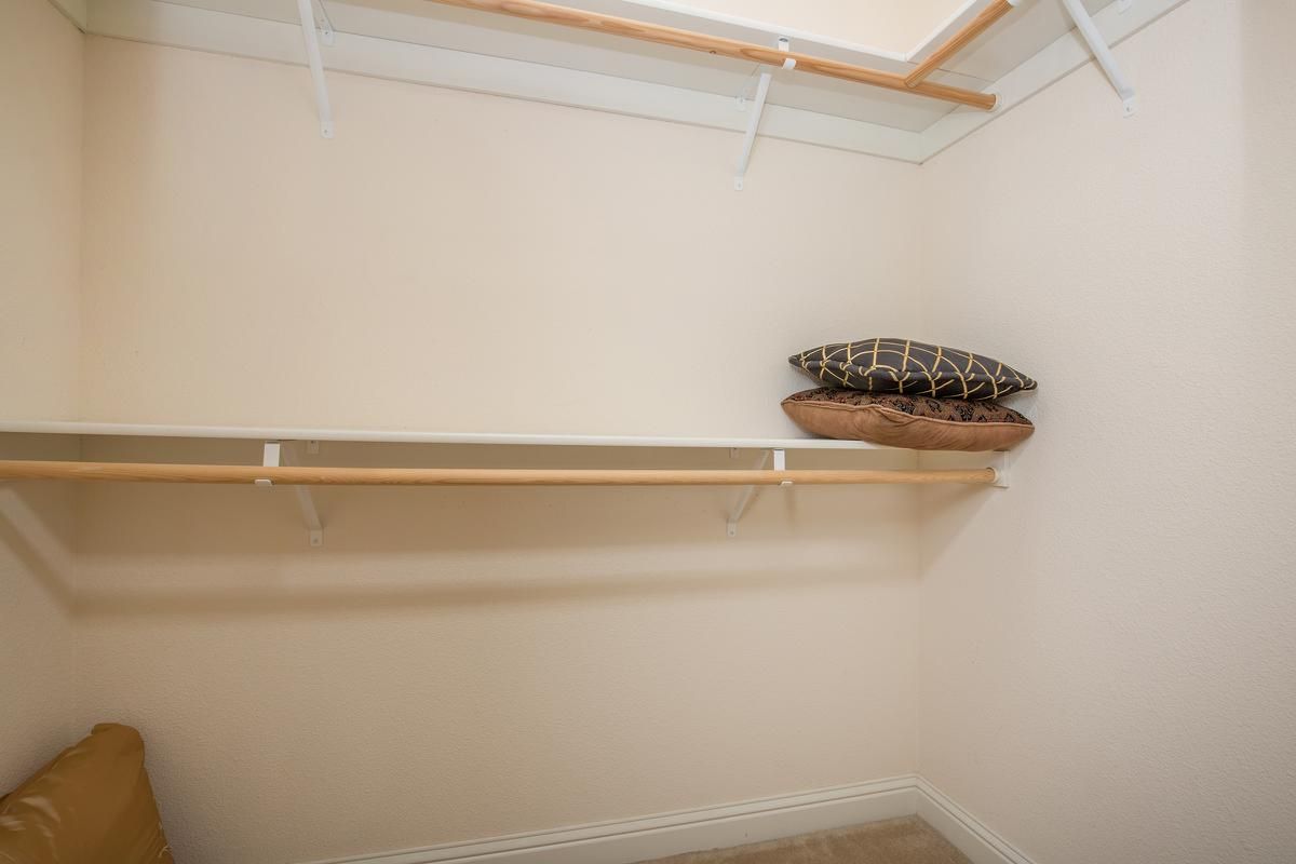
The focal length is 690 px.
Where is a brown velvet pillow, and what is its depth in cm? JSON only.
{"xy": [907, 419], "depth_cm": 115.4}
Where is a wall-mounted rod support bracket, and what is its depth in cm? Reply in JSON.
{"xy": [757, 117], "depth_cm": 132.2}
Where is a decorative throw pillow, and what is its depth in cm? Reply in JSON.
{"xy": [909, 368], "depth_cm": 117.0}
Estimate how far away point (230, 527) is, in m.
1.187
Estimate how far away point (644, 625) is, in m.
1.358
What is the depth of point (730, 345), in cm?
140.8
